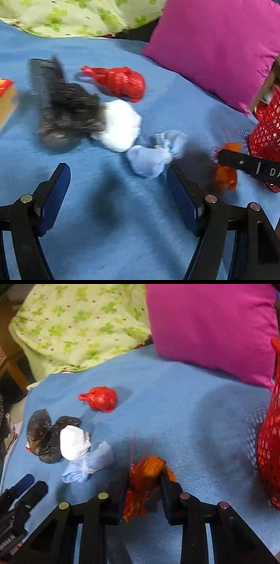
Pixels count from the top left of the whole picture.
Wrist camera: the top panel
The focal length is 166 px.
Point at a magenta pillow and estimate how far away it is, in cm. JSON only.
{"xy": [220, 37], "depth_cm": 30.1}
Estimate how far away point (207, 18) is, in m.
0.304
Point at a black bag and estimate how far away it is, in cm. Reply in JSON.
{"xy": [63, 110], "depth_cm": 15.2}
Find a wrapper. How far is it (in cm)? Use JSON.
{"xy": [225, 175], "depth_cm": 16.5}
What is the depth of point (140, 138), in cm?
21.7
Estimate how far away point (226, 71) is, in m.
0.322
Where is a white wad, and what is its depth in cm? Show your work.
Pixel: (120, 123)
Endpoints: (109, 149), (126, 102)
Apparent size = sqrt((126 - 109)^2 + (149 - 102)^2) = 50 px
True size ≈ 5.9 cm
Distance = focal length * true size / apparent size = 166 * 5.9 / 50 = 19.6 cm
